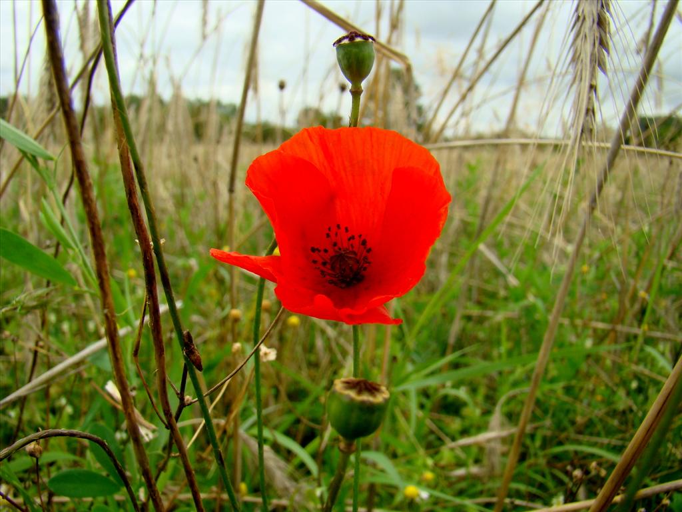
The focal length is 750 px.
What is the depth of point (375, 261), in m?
0.218
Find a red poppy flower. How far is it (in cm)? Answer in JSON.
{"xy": [345, 220], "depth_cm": 21.9}
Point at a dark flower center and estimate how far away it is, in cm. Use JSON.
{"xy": [342, 257], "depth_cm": 21.8}
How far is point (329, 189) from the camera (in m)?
0.212
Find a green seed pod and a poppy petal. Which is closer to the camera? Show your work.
Green seed pod: at (357, 407), depth ≈ 16.6 cm
Poppy petal: at (359, 169), depth ≈ 20.4 cm
Comparison: 16.6 < 20.4
Answer: green seed pod
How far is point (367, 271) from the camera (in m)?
0.221
